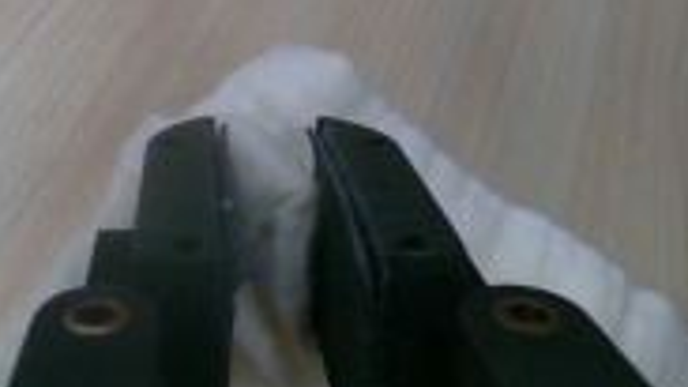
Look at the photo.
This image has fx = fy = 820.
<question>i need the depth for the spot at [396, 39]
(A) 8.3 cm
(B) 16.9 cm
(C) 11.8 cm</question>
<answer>B</answer>
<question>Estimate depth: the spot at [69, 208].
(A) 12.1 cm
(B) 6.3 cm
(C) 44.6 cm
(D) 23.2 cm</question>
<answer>A</answer>
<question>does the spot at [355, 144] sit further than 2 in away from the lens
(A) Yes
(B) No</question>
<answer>A</answer>
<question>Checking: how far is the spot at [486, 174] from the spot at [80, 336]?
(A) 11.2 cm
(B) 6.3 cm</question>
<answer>A</answer>
